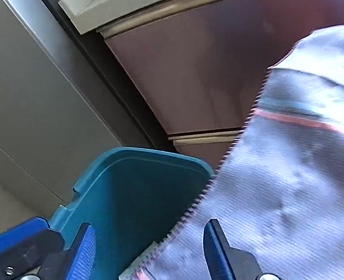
farther from viewpoint the bin located at (133, 204) vs the surface at (20, 170): The surface at (20, 170).
front-most of the surface at (265, 164), the surface at (50, 50): The surface at (265, 164).
range to the surface at (6, 106): 644 mm.
